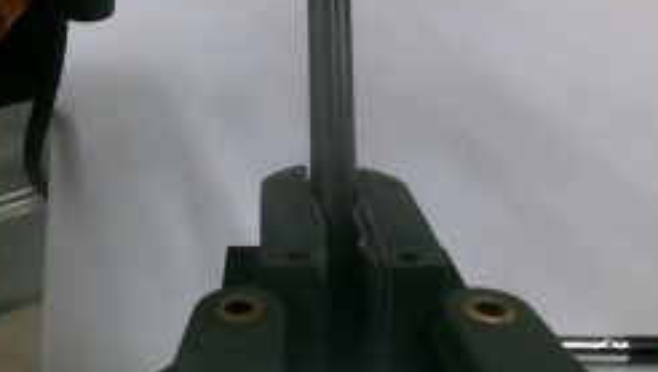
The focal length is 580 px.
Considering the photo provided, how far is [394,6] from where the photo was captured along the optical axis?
391 mm

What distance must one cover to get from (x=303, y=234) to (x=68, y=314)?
6.52 inches

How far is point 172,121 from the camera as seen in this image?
0.31m

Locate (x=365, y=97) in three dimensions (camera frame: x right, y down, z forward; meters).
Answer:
(0.018, -0.047, 0.311)

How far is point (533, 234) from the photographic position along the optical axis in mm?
228

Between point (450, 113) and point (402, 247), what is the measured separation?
0.22m

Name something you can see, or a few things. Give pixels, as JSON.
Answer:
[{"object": "thin dark rod", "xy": [327, 22]}]

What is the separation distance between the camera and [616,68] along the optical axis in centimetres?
31.2

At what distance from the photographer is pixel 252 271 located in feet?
0.28

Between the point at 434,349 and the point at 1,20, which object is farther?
the point at 1,20

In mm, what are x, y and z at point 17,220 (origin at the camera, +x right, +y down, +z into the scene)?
(-684, 77, 1217)

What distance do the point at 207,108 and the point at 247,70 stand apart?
4.2cm

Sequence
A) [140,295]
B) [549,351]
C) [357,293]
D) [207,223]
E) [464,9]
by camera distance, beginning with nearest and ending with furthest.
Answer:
[549,351] < [357,293] < [140,295] < [207,223] < [464,9]

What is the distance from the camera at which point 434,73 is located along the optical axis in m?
0.32

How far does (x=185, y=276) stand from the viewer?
0.23 m

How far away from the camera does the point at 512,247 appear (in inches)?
8.83

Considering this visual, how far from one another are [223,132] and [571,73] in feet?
0.60

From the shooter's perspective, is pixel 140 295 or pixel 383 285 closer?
pixel 383 285
